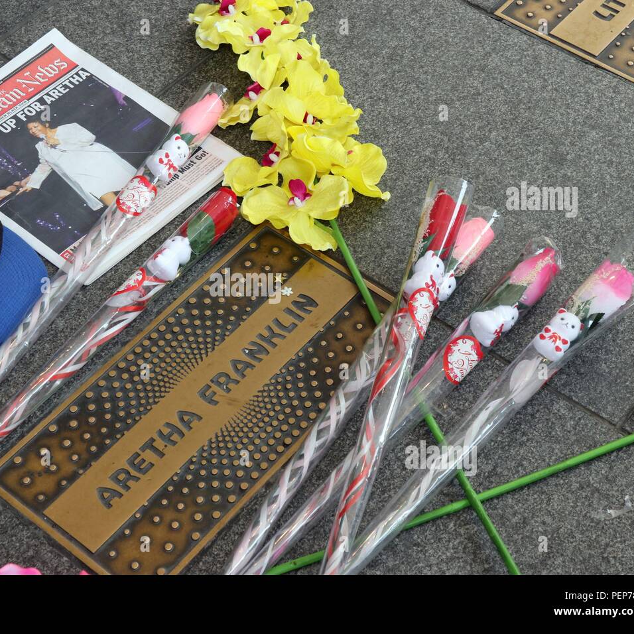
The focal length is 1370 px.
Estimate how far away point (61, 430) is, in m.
1.61
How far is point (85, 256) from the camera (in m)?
1.71
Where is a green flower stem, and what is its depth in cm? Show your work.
Pixel: (427, 415)
Edges: (329, 221), (512, 573)
Size in the image = √((512 - 329)² + (573 - 221)²) = 397 px
True size ≈ 45.1 cm
Depth = focal length · true size / size in the image = 1370 · 45.1 / 397 = 155.6 cm
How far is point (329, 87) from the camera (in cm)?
175.5
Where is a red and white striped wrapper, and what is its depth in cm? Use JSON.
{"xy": [69, 280], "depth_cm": 169.8}
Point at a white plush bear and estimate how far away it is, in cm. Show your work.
Pixel: (558, 335)
Edges: (541, 355), (575, 315)
Size in the image = √((575 - 541)² + (355 - 315)²) = 52 px
True size ≈ 6.1 cm
Depth = focal length · true size / size in the image = 1370 · 6.1 / 52 = 160.7 cm
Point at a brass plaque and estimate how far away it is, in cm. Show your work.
Pixel: (190, 410)
Edges: (55, 537), (345, 272)
Size in the image = √((345 - 55)² + (537 - 272)²) = 393 px
True size ≈ 46.3 cm
Depth = focal length · true size / size in the image = 1370 · 46.3 / 393 = 161.4 cm
